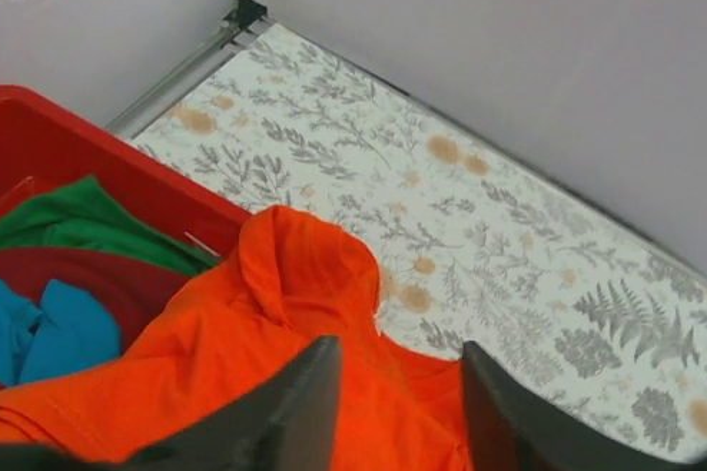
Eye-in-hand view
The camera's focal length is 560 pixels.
1. To make the centring error on the red tray at pixel (22,146) worse, should the camera be rotated right or left?
Right
2. If someone accidentally deleted half the image and the part of the red tray at pixel (22,146) vanished, which half went, right or left?
Left
3. Say the cloth at pixel (76,215) is blown rightward. Does it drift toward the edge or the middle of the image?
The middle
4. Which side edge of the image, right or left, would the cloth at pixel (76,215) reach first if pushed sideways along the shortest route out?
Left
